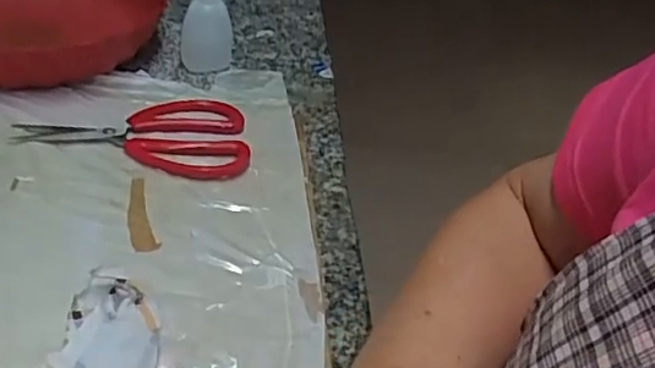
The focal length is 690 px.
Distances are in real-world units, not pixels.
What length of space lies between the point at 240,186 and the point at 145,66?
8.07 inches

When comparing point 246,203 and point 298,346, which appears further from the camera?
point 246,203

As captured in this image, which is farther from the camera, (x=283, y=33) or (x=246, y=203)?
(x=283, y=33)

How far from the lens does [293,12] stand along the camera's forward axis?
783 millimetres

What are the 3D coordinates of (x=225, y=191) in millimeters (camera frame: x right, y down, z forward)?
(-71, 5, 469)

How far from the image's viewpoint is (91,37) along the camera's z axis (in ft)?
2.437

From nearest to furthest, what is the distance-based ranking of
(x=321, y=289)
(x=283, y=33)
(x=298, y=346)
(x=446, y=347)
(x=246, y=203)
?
(x=446, y=347), (x=298, y=346), (x=321, y=289), (x=246, y=203), (x=283, y=33)

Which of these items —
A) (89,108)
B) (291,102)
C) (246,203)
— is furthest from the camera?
(291,102)

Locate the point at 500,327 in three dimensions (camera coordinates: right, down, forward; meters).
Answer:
(0.077, 0.065, 0.311)

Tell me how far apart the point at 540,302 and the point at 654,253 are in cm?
6.0

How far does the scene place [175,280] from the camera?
0.394 m

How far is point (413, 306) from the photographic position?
1.049 feet

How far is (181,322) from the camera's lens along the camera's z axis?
14.42 inches

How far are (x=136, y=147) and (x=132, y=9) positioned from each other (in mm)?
277

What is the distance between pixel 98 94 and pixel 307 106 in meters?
0.177

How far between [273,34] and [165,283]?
39.3 cm

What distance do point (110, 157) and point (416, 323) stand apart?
10.66 inches

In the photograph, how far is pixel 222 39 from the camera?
0.632m

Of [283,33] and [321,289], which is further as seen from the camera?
[283,33]

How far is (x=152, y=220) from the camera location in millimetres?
431

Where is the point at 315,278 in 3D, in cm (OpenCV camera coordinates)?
(-0.8, 5.8, 42.0)

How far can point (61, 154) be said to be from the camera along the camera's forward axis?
18.69 inches

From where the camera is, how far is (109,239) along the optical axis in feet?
1.343
